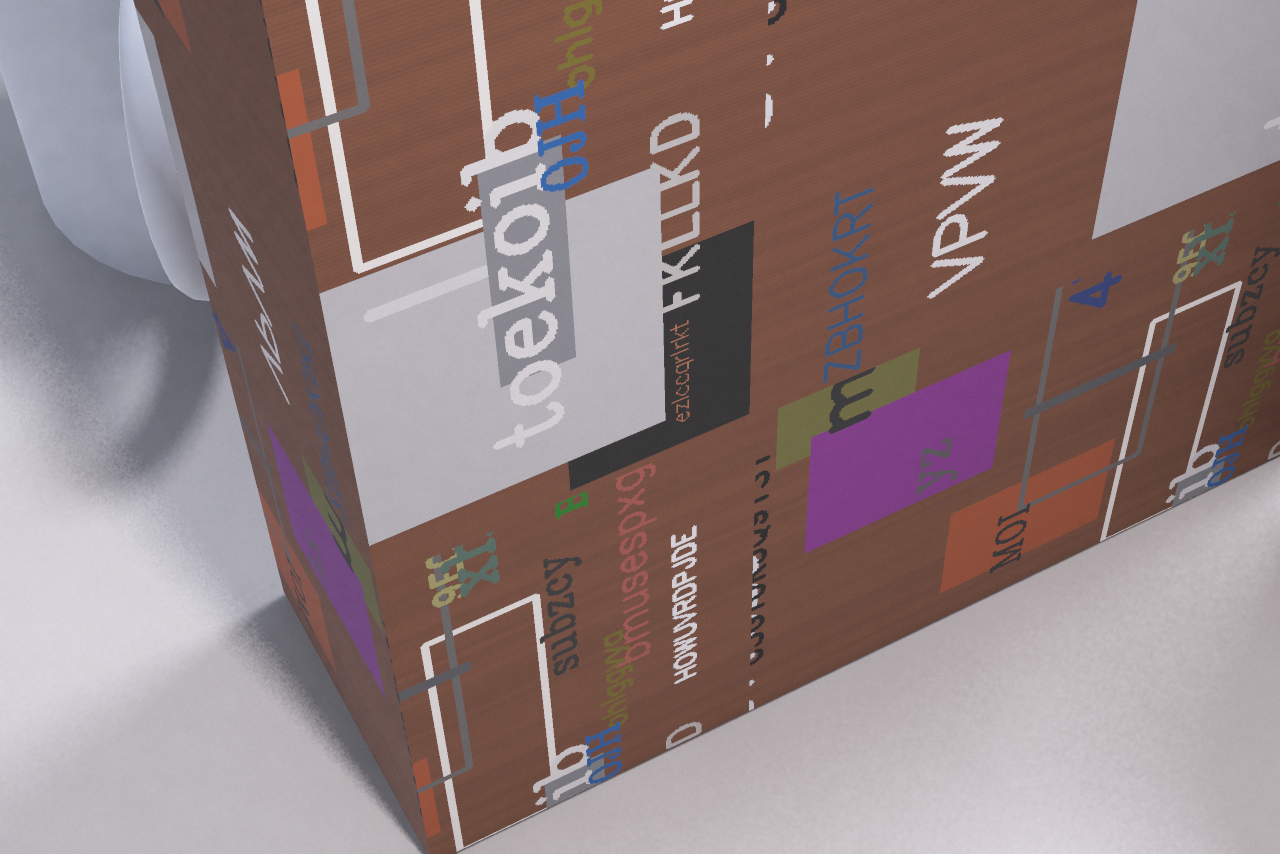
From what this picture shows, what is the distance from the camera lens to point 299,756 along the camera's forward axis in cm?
28.9

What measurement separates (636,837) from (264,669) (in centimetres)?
6.3

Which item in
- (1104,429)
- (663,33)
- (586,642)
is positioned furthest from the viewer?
(1104,429)

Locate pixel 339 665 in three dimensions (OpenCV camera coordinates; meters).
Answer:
(-0.042, 0.034, 0.283)

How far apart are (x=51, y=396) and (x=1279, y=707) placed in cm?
20.2

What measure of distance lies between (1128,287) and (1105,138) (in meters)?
0.03

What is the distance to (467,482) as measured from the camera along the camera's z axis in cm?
22.5

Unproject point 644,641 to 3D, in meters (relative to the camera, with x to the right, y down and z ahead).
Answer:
(0.001, 0.028, 0.265)

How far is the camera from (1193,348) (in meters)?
0.29

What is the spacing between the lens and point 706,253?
22.0 centimetres

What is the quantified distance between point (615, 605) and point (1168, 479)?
0.328 ft

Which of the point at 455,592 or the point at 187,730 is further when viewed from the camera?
the point at 187,730

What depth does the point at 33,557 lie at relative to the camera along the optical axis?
315mm

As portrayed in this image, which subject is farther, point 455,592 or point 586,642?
point 586,642

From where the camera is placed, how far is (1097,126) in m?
0.24

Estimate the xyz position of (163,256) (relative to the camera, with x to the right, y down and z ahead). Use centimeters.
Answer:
(-7.1, -2.6, 30.1)

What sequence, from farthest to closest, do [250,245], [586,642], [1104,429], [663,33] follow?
[1104,429] > [586,642] > [250,245] > [663,33]

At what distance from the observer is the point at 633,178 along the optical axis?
20.6 centimetres

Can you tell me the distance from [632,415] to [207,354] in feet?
0.44

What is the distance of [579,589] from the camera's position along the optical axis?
25.0 centimetres

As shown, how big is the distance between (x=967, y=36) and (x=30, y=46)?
0.17 metres

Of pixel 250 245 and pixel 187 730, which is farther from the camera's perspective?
pixel 187 730

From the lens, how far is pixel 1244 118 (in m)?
0.25
